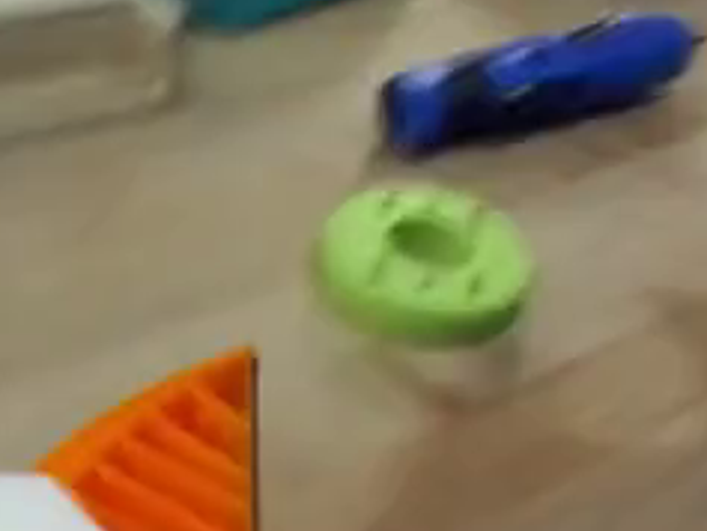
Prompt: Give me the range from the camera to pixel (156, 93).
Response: Measured from the camera, pixel (156, 93) is 21.5 inches away.

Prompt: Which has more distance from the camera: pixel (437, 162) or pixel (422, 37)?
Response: Of pixel (422, 37) and pixel (437, 162), the camera is farther from pixel (422, 37).

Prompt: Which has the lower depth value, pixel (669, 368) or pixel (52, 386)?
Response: In the comparison between pixel (669, 368) and pixel (52, 386), the closer to the camera is pixel (52, 386).

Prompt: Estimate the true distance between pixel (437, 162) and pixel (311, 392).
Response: The 3D distance between pixel (437, 162) and pixel (311, 392) comes to 7.4 inches.

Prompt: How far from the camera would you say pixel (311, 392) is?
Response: Seen from the camera, pixel (311, 392) lies at a depth of 16.0 inches.

